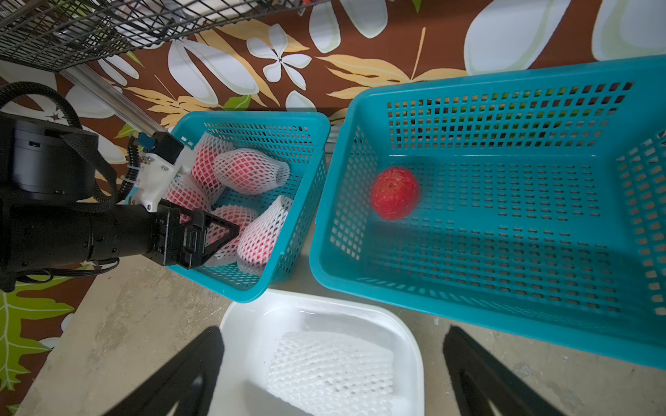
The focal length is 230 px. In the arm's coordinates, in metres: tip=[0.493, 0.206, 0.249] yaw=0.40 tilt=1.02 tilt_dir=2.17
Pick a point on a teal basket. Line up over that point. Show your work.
Teal basket: at (528, 246)
Where the gripper would land: (391, 350)
Offset right in the image: about 0.174 m
Offset up in the image: about 0.101 m
Image right, in the arm's axes = (cos(yaw), sin(yaw)) = (cos(0.40), sin(0.40)) = (0.921, 0.389)
Image up, in the arm's axes = (-sin(yaw), cos(yaw)) = (-0.389, 0.921)
Move = offset right * image right + offset up * image up = 0.174 * (0.921, 0.389) + 0.101 * (-0.389, 0.921) = (0.121, 0.161) m
New position = tip + move = (0.493, 0.206) + (0.121, 0.161) = (0.614, 0.367) m
Length of the move = sqrt(0.121^2 + 0.161^2) = 0.201 m
Lined up before moving (within 0.02 m)? 0.201 >= 0.02, so no
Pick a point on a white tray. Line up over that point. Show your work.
White tray: at (255, 324)
Where the gripper would land: (391, 350)
Offset right in the image: about -0.192 m
Offset up in the image: about 0.029 m
Image right, in the arm's axes = (cos(yaw), sin(yaw)) = (cos(0.40), sin(0.40)) = (0.921, 0.389)
Image up, in the arm's axes = (-sin(yaw), cos(yaw)) = (-0.389, 0.921)
Move = offset right * image right + offset up * image up = -0.192 * (0.921, 0.389) + 0.029 * (-0.389, 0.921) = (-0.188, -0.048) m
New position = tip + move = (0.493, 0.206) + (-0.188, -0.048) = (0.305, 0.158) m
Length of the move = sqrt((-0.188)^2 + (-0.048)^2) = 0.194 m
Lined up before moving (within 0.02 m)? 0.194 >= 0.02, so no
